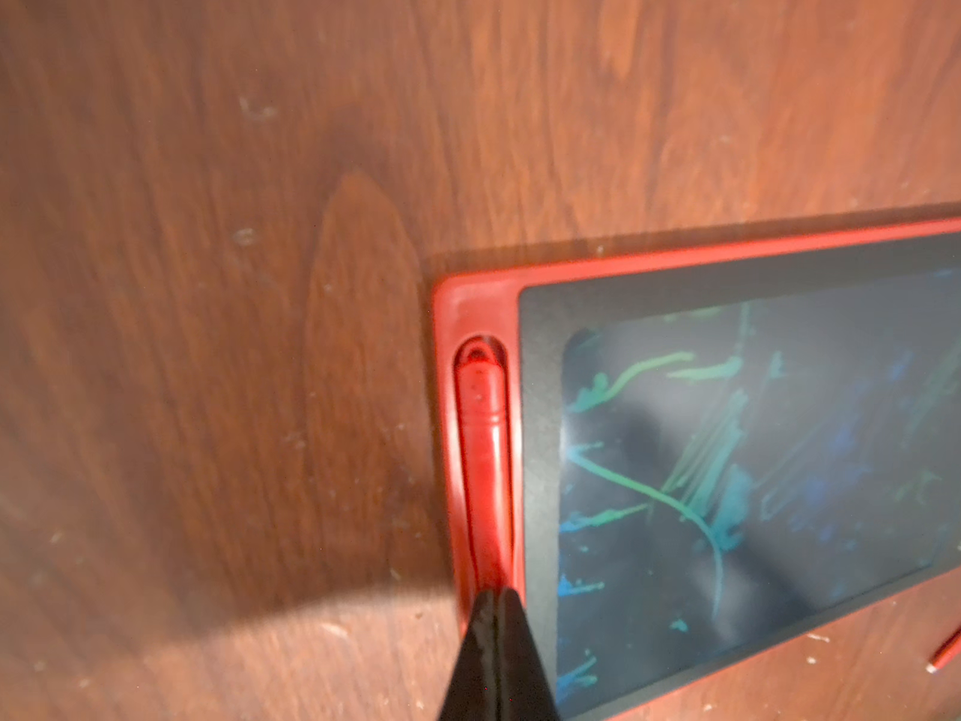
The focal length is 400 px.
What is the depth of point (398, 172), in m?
0.062
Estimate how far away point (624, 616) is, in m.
0.113
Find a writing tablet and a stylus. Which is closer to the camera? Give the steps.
Writing tablet: at (770, 404), depth ≈ 10.1 cm
Stylus: at (482, 404), depth ≈ 7.5 cm
Depths: 7.5 < 10.1
Answer: stylus
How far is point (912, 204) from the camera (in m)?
0.094
